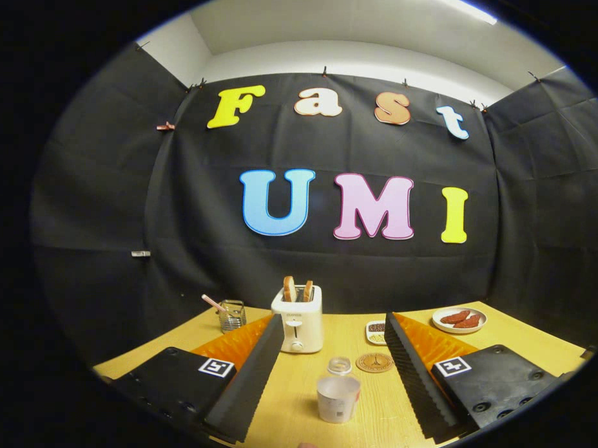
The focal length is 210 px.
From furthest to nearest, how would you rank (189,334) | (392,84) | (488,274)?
(392,84), (488,274), (189,334)

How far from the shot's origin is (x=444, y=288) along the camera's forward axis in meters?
0.783

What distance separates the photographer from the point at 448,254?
796 millimetres

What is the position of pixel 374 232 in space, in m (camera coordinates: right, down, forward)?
(0.301, 0.040, 0.811)

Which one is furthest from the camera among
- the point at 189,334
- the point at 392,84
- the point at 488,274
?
the point at 392,84

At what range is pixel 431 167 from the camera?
2.737 feet

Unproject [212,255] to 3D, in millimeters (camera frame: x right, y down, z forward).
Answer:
(-372, 148, 836)

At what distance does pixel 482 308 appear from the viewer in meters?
0.532

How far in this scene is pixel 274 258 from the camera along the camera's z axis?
2.716ft

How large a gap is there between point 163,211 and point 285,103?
2.765ft

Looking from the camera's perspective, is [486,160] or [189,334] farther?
[486,160]

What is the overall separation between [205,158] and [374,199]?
2.618 ft

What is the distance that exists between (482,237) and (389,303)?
0.662 metres

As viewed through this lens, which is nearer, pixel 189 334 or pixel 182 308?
pixel 189 334

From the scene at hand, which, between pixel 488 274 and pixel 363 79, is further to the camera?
pixel 363 79

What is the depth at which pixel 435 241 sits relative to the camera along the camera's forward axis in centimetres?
80.3

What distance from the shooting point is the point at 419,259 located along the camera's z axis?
0.796 meters

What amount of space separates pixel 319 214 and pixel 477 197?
861 millimetres

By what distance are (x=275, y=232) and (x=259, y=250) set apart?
0.341 feet

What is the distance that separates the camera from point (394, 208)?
81.7 centimetres

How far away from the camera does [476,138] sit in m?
0.850

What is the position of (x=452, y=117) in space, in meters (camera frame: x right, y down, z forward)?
(0.878, -0.770, 0.864)

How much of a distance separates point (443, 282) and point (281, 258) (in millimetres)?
756
